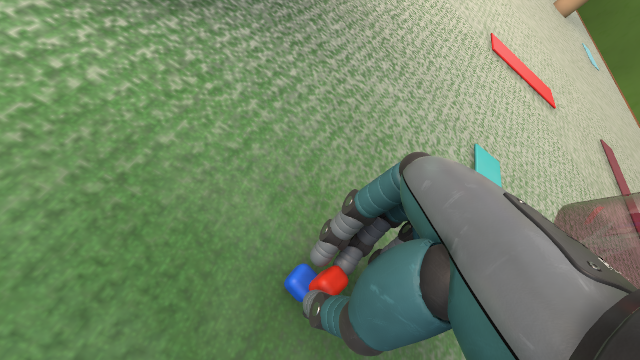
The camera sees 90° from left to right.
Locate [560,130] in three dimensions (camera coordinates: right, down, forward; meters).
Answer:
(0.534, -0.110, 0.710)

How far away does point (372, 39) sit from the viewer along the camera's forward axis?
0.432 m

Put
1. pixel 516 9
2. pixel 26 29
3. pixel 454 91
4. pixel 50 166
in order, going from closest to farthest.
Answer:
pixel 50 166 < pixel 26 29 < pixel 454 91 < pixel 516 9

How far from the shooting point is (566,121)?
0.769m

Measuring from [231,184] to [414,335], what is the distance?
163mm

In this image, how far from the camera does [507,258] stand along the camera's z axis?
0.252 ft

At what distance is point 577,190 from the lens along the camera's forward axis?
596 millimetres

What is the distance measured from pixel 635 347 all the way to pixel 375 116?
12.66 inches

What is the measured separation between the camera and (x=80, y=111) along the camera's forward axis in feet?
0.636

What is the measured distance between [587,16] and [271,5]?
3.355m

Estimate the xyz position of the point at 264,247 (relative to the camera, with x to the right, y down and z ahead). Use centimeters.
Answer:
(-3.8, 4.6, 21.8)

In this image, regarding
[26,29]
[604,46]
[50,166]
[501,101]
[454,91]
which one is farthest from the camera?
[604,46]

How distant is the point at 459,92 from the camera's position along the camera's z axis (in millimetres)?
508

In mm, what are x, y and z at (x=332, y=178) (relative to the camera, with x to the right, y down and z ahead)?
(11, -1, 280)

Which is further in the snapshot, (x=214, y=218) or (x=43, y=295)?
(x=214, y=218)

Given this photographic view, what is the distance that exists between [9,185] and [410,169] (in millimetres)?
195

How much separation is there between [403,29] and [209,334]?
0.495 m

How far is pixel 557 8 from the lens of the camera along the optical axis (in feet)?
5.267

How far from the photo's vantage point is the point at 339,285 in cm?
18.5

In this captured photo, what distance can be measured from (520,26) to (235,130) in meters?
1.078

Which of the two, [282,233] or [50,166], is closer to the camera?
[50,166]

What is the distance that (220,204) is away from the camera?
215 millimetres
